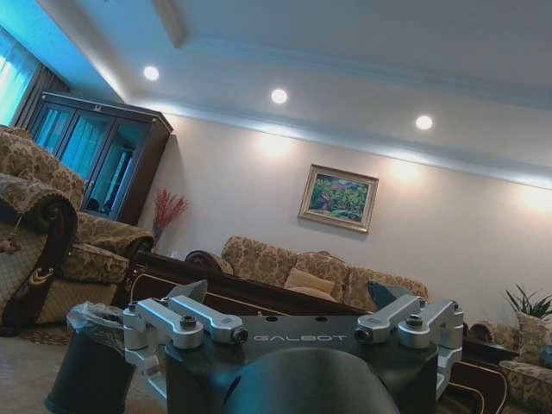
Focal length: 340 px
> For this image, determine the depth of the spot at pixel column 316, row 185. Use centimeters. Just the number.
391
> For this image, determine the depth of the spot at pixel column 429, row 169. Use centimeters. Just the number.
387
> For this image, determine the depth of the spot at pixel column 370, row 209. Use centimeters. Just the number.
378
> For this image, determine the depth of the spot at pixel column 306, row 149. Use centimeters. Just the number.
405
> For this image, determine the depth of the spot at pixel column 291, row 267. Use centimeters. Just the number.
339
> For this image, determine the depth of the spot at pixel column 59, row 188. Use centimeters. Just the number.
228
